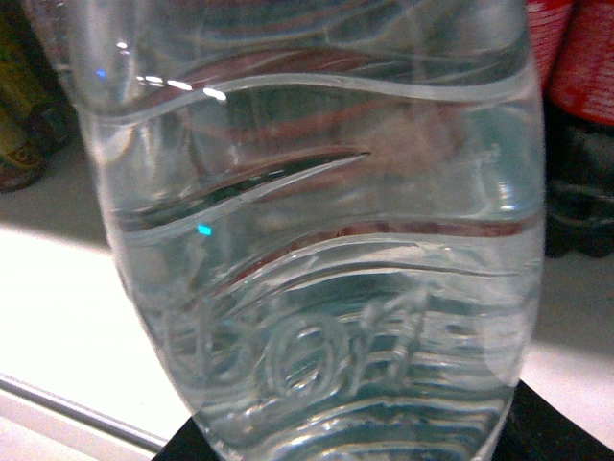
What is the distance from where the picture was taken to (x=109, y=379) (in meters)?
0.233

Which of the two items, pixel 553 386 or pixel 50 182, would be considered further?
pixel 50 182

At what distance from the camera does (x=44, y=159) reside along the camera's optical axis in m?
0.417

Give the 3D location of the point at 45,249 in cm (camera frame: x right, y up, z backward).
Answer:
(-23.0, -0.9, -32.8)

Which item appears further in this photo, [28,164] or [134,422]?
[28,164]

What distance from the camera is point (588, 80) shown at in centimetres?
16.6

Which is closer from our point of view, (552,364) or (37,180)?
(552,364)

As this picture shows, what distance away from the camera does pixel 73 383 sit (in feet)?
0.766

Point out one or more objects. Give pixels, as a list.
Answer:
- water bottle (317,241)

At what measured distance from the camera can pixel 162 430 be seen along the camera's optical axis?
0.209 meters

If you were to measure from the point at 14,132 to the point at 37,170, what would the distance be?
43mm

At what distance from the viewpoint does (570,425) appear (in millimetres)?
64

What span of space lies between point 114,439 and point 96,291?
0.114m

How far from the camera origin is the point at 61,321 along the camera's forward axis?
0.884 feet

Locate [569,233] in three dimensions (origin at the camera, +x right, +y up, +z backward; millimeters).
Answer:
(164, 3, -245)

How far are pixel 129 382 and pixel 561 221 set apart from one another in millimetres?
284

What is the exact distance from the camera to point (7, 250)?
330mm
